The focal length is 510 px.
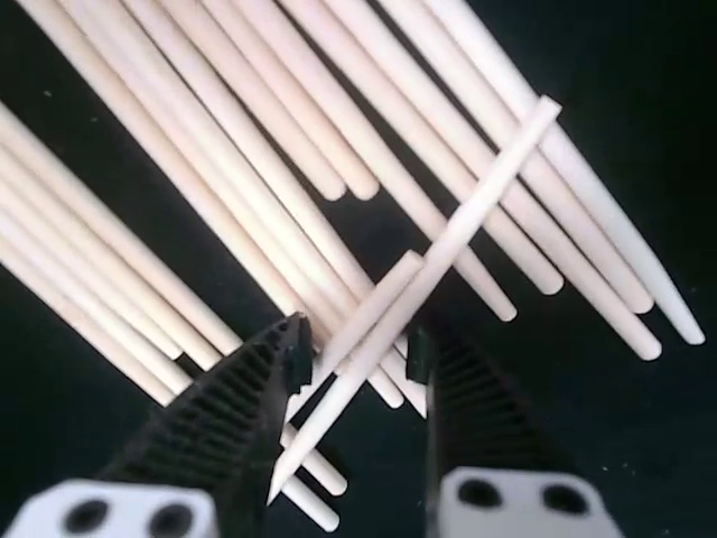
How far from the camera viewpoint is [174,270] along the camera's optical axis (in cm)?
12.4

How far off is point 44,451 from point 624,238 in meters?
0.17

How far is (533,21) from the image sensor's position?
96 mm

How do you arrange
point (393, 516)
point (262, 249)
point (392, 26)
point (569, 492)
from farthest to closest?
1. point (393, 516)
2. point (262, 249)
3. point (392, 26)
4. point (569, 492)

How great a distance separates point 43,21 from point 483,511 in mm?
115

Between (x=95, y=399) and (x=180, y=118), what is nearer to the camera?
(x=180, y=118)

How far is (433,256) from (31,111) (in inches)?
3.59

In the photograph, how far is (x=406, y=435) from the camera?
0.14m

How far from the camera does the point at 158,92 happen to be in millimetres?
102

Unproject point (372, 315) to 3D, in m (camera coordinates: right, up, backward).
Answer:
(0.005, -0.013, -0.123)

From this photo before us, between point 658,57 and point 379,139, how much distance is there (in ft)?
0.18

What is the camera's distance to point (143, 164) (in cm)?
11.2

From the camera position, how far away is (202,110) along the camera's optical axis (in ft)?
0.34

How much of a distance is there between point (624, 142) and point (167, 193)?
9.9 centimetres

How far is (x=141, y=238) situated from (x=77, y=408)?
0.192 ft

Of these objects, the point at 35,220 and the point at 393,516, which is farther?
the point at 393,516

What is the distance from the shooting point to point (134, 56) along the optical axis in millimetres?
98

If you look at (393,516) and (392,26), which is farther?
(393,516)

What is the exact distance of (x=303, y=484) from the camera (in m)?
0.15

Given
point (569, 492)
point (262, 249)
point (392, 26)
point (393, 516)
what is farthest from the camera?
point (393, 516)

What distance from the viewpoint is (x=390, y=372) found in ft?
0.44

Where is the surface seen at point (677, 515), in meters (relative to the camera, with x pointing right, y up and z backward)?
(0.100, -0.078, -0.155)

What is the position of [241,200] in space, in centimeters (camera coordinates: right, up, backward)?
(-2.5, 1.4, -11.4)
